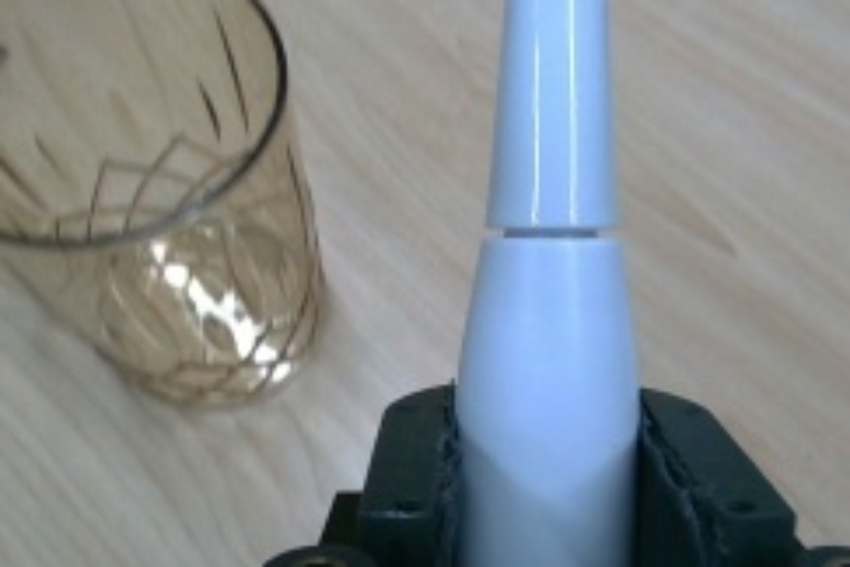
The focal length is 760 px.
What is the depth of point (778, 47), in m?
0.301
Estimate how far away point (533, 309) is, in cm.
8.6
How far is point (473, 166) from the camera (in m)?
0.272
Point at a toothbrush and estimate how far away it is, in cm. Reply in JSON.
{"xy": [543, 386], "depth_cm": 8.6}
